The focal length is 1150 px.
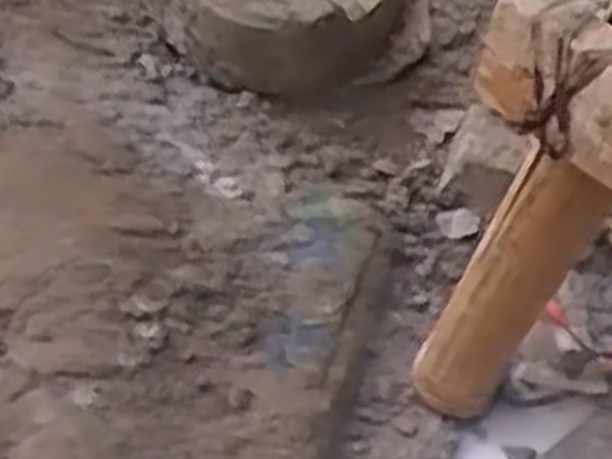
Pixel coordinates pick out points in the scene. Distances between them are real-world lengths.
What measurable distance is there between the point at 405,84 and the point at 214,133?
0.150 metres

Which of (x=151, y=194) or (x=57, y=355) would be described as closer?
(x=57, y=355)

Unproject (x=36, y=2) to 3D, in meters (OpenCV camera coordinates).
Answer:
(-0.205, -0.174, 0.912)

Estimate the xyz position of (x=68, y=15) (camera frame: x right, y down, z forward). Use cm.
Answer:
(-17.6, -16.0, 88.8)

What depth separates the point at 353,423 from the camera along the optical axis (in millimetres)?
735

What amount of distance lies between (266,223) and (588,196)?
25.7cm

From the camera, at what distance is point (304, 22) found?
0.808m

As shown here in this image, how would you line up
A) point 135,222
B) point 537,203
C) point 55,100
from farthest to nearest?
1. point 55,100
2. point 135,222
3. point 537,203

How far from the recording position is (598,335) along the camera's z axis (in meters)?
0.787

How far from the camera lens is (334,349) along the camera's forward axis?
74.0 cm

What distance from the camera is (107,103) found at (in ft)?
2.718

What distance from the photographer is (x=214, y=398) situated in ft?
2.337

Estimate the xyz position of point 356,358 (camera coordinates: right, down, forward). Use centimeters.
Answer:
(3.4, 8.6, 76.8)

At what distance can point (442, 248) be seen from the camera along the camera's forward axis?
0.826 meters

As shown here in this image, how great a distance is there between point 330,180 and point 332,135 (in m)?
0.043

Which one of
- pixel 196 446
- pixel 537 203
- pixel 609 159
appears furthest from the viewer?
pixel 196 446

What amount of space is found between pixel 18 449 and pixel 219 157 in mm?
258

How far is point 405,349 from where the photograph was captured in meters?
0.781

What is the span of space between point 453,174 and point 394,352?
0.146 metres

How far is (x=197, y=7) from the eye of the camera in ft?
2.687

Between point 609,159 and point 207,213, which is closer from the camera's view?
point 609,159

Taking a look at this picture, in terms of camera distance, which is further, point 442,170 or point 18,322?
point 442,170

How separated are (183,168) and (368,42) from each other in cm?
17.7
